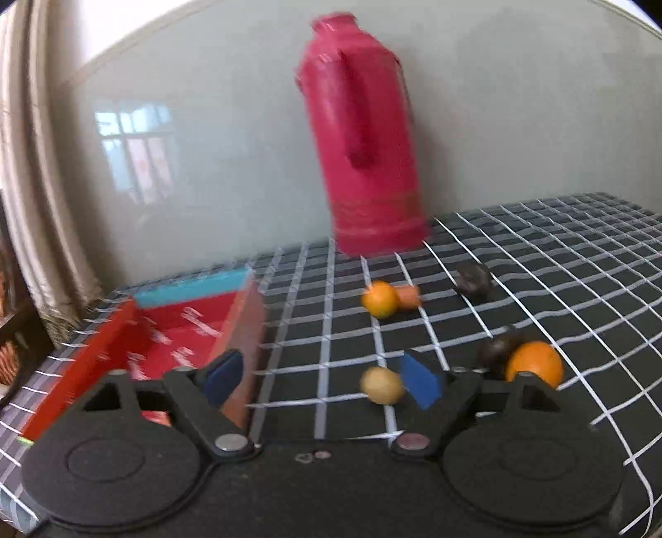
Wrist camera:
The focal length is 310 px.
Depth reading at the tan round fruit at <381, 385>? Answer: 186 mm.
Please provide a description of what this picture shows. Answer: A black gripper is positioned before a table with a dark checked cloth, on which stand a tall pinkish-red vessel, an open red box and several small round fruit-like items.
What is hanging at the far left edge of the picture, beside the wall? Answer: A beige curtain.
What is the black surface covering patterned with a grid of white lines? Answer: It is a checked cloth covering the table.
Which is farther from the spot the photo was taken from, the tall red thermos at <364, 137> or the small orange at <380, 299>? Answer: The tall red thermos.
